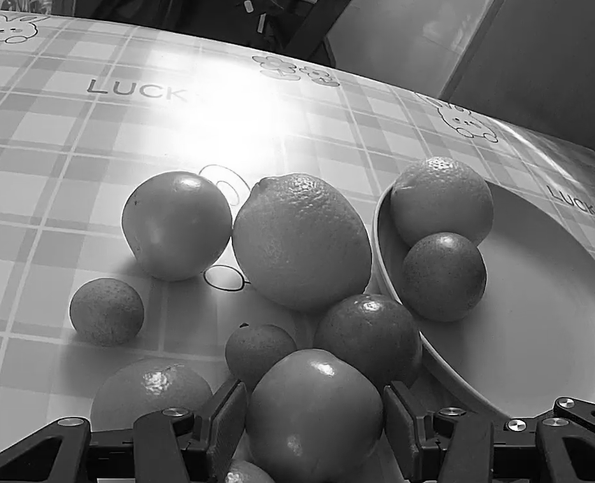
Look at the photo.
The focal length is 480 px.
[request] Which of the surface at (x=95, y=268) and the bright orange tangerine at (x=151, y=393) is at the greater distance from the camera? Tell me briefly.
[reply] It's the surface at (x=95, y=268).
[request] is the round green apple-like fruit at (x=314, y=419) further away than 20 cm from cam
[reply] No
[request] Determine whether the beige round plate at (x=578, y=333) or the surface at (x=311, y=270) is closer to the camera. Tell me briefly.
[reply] The surface at (x=311, y=270) is nearer the lens.
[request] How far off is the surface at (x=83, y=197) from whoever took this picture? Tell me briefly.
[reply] I'd estimate 22.7 cm.
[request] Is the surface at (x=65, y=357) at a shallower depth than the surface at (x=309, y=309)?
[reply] Yes
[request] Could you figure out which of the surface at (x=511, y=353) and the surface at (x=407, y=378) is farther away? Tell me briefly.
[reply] The more distant is the surface at (x=511, y=353).
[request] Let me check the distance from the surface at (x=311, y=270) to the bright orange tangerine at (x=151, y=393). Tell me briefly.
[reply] Around 8.0 cm.
